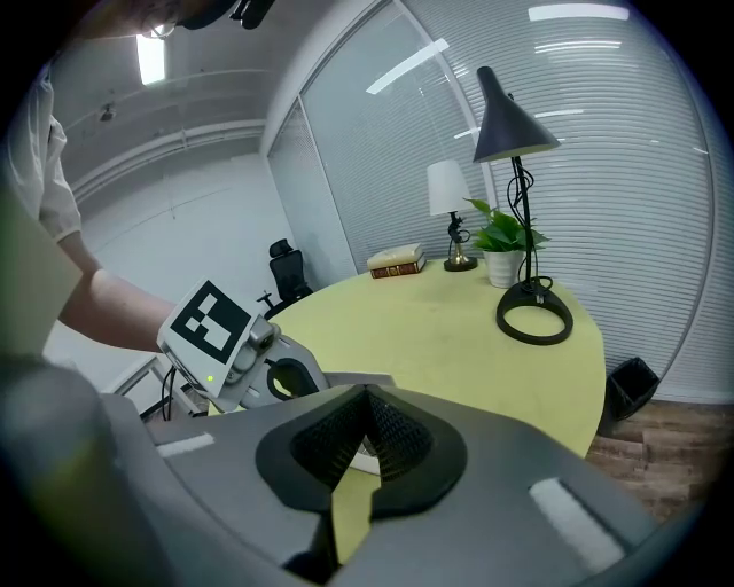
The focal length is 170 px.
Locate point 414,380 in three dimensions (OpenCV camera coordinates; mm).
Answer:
(68, 125, 233)

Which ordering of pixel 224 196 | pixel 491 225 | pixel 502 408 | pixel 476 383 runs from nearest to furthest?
1. pixel 502 408
2. pixel 476 383
3. pixel 491 225
4. pixel 224 196

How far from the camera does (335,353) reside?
1.151 feet

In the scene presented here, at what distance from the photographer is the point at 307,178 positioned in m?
1.41

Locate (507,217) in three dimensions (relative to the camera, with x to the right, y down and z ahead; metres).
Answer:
(0.318, -0.176, 0.313)

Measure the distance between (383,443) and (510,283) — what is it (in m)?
0.46

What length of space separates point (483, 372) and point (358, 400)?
204mm

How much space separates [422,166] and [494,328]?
852 mm

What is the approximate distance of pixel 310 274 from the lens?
232.1cm

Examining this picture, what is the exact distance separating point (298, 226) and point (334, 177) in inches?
37.93

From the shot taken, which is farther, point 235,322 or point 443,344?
point 443,344

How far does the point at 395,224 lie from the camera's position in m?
1.03

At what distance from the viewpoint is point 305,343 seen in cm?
42.4

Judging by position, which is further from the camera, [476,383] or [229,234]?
[229,234]

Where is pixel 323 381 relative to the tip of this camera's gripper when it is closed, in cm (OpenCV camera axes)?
(-4.6, 5.3, 8.8)

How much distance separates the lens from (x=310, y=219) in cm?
168.5

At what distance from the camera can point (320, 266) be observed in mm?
1981

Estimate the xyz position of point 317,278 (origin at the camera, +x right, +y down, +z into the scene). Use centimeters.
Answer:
(-66.0, -21.2, 220.3)

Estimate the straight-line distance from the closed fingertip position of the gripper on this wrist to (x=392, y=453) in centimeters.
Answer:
5.1

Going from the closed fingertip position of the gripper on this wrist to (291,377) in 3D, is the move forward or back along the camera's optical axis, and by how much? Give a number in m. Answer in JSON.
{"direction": "forward", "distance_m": 0.085}

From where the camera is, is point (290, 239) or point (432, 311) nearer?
point (432, 311)

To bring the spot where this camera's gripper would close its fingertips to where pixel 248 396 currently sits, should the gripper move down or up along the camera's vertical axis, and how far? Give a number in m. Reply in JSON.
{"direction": "down", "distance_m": 0.044}

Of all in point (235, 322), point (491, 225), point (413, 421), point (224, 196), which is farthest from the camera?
point (224, 196)

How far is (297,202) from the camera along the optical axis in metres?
1.73

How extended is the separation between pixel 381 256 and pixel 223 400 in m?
0.72

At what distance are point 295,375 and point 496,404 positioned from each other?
0.24 meters

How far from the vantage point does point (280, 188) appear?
1872 millimetres
